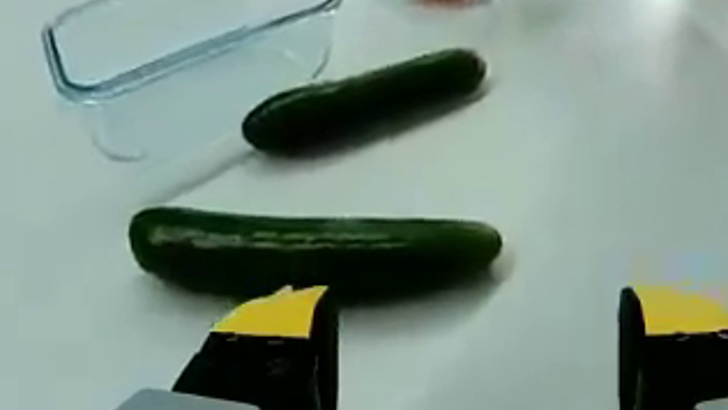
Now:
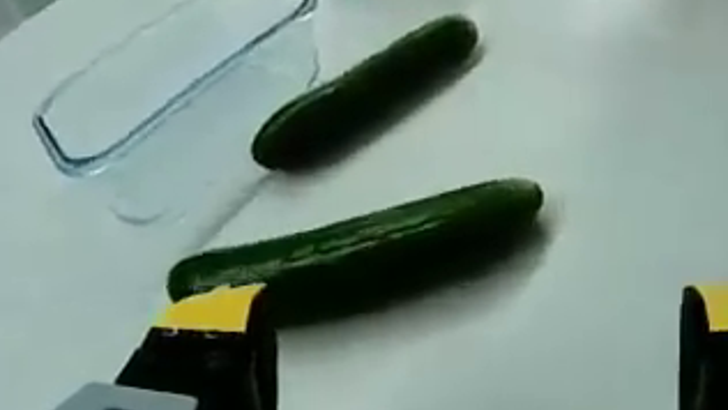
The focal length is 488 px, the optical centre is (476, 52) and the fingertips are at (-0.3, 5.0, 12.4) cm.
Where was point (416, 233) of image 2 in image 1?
[375, 248]
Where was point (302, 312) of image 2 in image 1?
[247, 289]
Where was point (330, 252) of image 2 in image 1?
[291, 243]
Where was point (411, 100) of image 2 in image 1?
[406, 119]
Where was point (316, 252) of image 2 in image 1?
[277, 239]
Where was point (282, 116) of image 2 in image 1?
[278, 101]
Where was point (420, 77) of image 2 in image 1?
[420, 99]
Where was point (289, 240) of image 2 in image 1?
[253, 220]
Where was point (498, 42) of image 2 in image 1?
[504, 86]
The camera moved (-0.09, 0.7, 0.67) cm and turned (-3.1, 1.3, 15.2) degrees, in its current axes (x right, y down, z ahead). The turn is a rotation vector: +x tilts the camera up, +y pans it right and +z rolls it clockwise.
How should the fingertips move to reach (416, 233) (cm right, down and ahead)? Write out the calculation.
Same point in image 1: (375, 248)
Lens distortion: too large to triangulate
Depth by eye ≈ 16.7 cm
Right of the camera ≈ -2.2 cm
Down from the camera ≈ 6.5 cm
From the fingertips = (right, down, depth) - fingertips = (-2.2, 6.5, 16.7) - (-0.3, 5.0, 12.4) = (-1.9, 1.5, 4.3) cm
Is that point where the fingertips would close? no
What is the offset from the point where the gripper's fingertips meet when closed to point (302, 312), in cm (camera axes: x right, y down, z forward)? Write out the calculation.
Same point in image 1: (247, 289)
Lens distortion: too large to triangulate
Depth by eye ≈ 15.8 cm
Right of the camera ≈ -6.6 cm
Down from the camera ≈ 9.9 cm
From the fingertips = (right, down, depth) - fingertips = (-6.6, 9.9, 15.8) - (-0.3, 5.0, 12.4) = (-6.3, 4.9, 3.4) cm
Is that point where the fingertips would close? no
